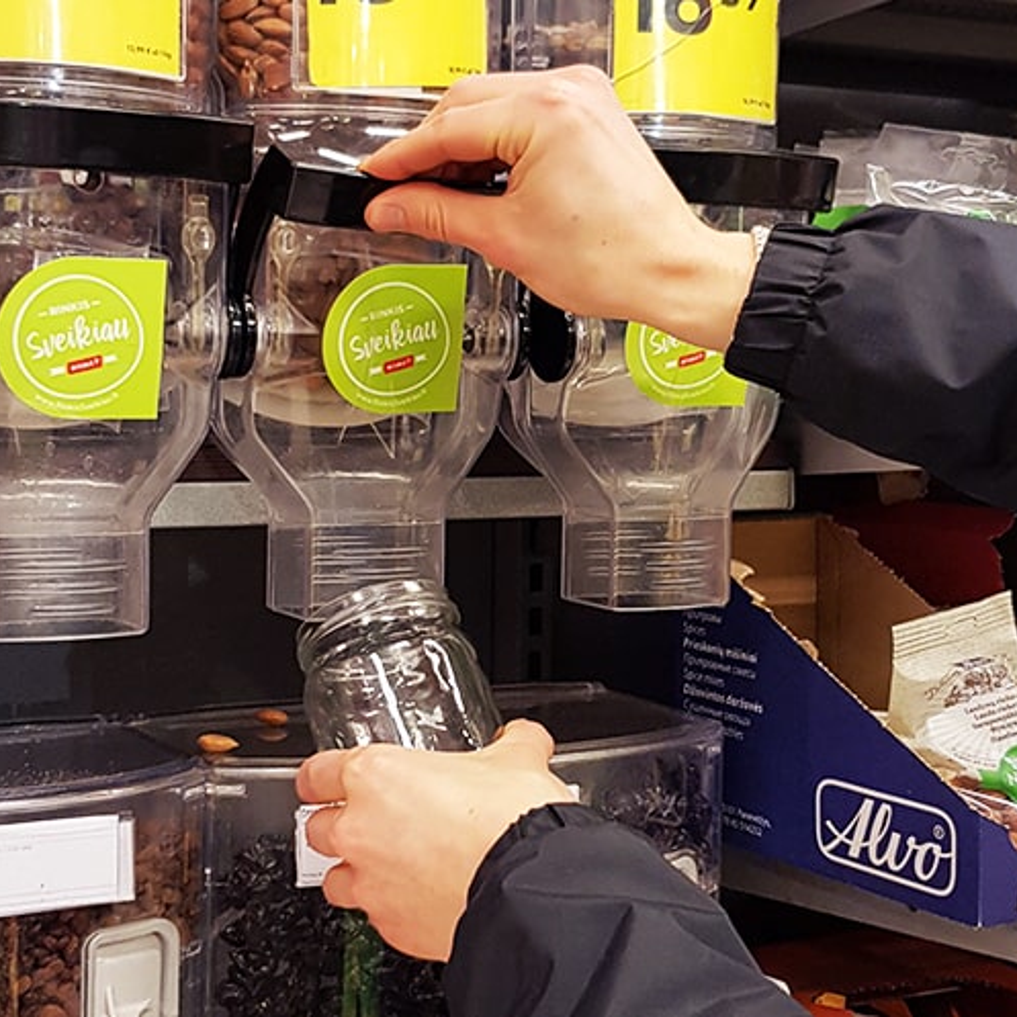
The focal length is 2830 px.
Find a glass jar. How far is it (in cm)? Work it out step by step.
Location: (395, 672)
Edge pixels: (297, 635), (500, 715)
Size in pixels = √((500 − 297)² + (715 − 635)²) = 218 px
Real size ≈ 10.6 cm
Distance = focal length × real size ÷ size in pixels = 2830 × 10.6 ÷ 218 = 137.6 cm
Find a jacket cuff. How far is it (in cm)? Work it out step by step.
Location: (778, 305)
Edge pixels: (754, 381), (807, 228)
Size in pixels = √((807 − 754)² + (381 − 228)²) = 162 px
Real size ≈ 7.8 cm
Distance = focal length × real size ÷ size in pixels = 2830 × 7.8 ÷ 162 = 136.3 cm
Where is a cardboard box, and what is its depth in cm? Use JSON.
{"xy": [850, 752], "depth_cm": 162.6}
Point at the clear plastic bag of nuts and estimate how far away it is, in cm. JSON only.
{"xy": [981, 721], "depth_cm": 163.3}
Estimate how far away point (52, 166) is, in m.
1.282
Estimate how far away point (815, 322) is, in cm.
135.7
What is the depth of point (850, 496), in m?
1.958
